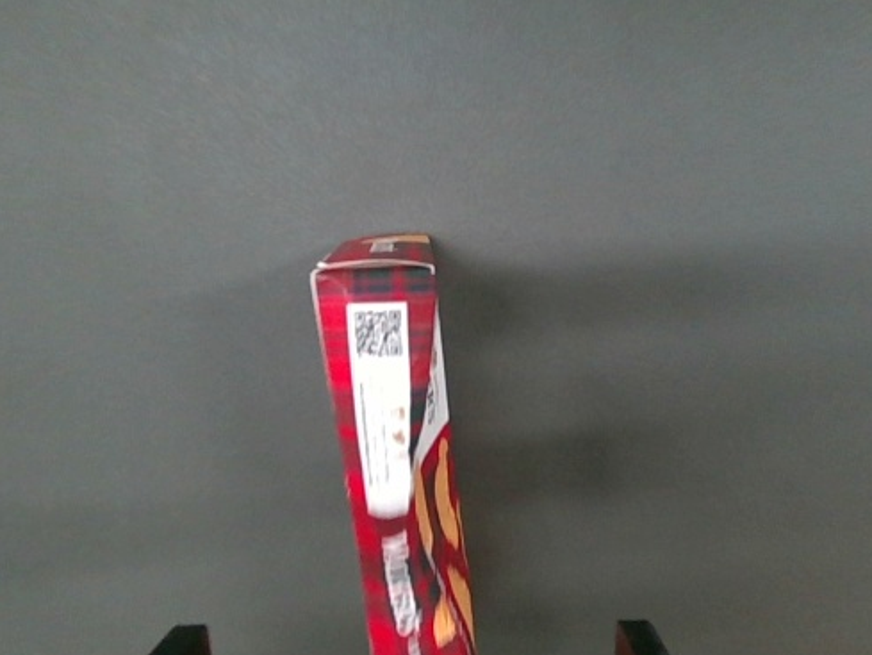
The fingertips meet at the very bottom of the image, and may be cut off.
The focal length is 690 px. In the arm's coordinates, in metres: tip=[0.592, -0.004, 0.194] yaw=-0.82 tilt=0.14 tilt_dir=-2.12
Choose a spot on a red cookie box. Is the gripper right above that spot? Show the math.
Red cookie box: at (403, 536)
Spot straight below the gripper: (414, 485)
Gap right in the image ≈ -0.004 m
Gap up in the image ≈ -0.019 m
Image right, in the arm's axes = (cos(yaw), sin(yaw)) = (cos(-0.82), sin(-0.82)) = (0.682, -0.731)
Image up, in the arm's axes = (-sin(yaw), cos(yaw)) = (0.731, 0.682)
Move = gap right × image right + gap up × image up = -0.004 × (0.682, -0.731) + (-0.019) × (0.731, 0.682) = (-0.017, -0.010) m
Target = tip + move = (0.592, -0.004) + (-0.017, -0.010) = (0.575, -0.014) m
Distance to move = √((-0.017)² + (-0.010)²) = 0.01972 m
Lined up (within 0.02 m)? 0.01972 < 0.02, so yes
